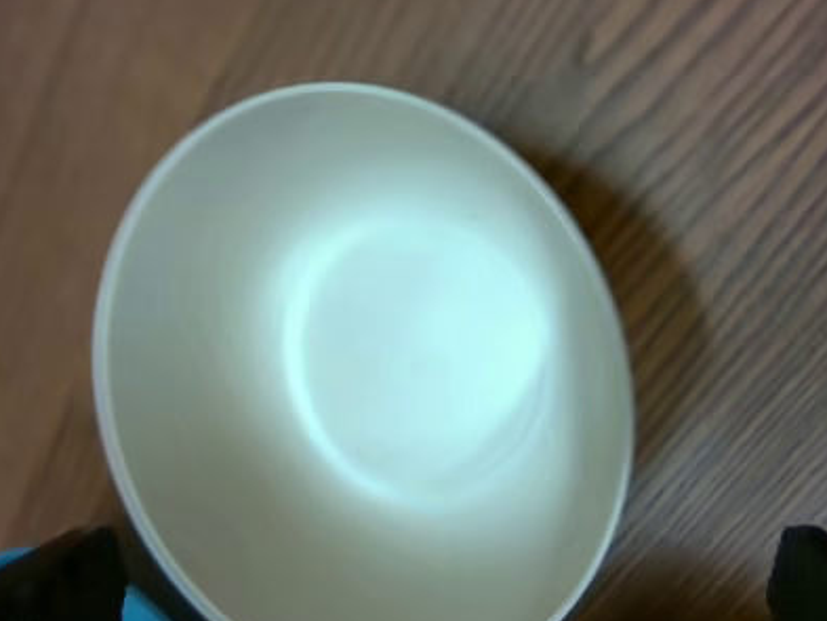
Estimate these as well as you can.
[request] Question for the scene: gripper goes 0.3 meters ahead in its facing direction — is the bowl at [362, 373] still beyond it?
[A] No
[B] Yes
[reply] A
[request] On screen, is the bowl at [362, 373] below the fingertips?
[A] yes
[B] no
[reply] B
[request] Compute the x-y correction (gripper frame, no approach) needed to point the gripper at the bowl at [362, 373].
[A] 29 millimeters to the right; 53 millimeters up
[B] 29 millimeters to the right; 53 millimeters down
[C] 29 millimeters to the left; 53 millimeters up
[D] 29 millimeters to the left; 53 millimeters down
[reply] D
